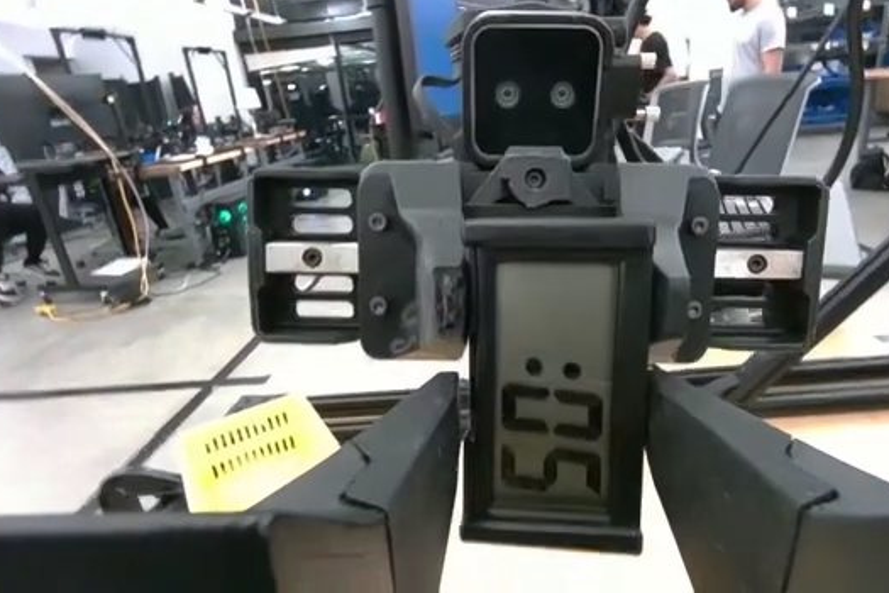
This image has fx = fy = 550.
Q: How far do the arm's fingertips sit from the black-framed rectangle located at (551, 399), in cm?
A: Approximately 0.7 cm
